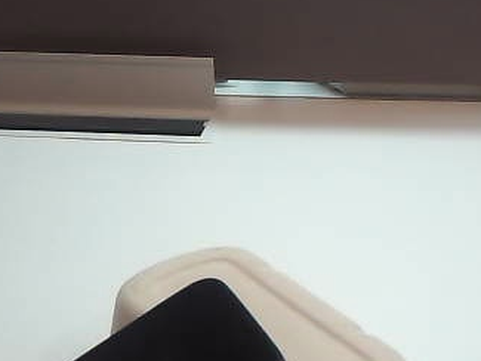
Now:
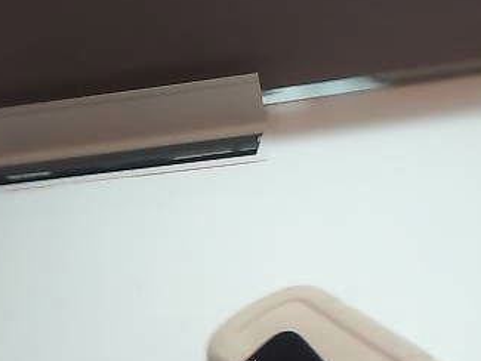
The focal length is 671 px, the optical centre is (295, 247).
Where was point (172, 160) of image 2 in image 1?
[109, 129]
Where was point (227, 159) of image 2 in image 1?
[168, 136]
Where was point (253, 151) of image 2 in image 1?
[197, 133]
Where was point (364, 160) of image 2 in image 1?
[310, 157]
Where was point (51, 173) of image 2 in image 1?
out of view
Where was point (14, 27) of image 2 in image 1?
out of view
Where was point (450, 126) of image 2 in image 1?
[399, 139]
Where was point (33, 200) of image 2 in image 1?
out of view
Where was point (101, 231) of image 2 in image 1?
[20, 183]
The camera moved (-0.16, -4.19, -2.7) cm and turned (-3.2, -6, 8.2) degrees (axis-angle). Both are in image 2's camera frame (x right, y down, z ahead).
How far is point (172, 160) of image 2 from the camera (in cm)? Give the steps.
In image 1: (109, 129)
Lens distortion: small
Without the rotation = (109, 129) rotated by (3.2, 6, -8.2) degrees = (164, 116)
Shift in y = 116 - 160 = -44 px
Pixels from centre = 116 - 247 = -131 px
Depth = (focal length * move down - pixels from centre * move ahead) / shift = (671 * (-4.19) - (-131) * (-2.7)) / (-44) = (-2811.49 - 353.7) / (-44) = -3165.19 / (-44) = 71.9 cm
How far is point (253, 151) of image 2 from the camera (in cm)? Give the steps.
In image 1: (197, 133)
Lens distortion: small
Without the rotation = (197, 133) rotated by (3.2, 6, -8.2) degrees = (249, 106)
Shift in y = 106 - 151 = -45 px
Pixels from centre = 106 - 247 = -141 px
Depth = (focal length * move down - pixels from centre * move ahead) / shift = (671 * (-4.19) - (-141) * (-2.7)) / (-45) = (-2811.49 - 380.7) / (-45) = -3192.19 / (-45) = 70.9 cm
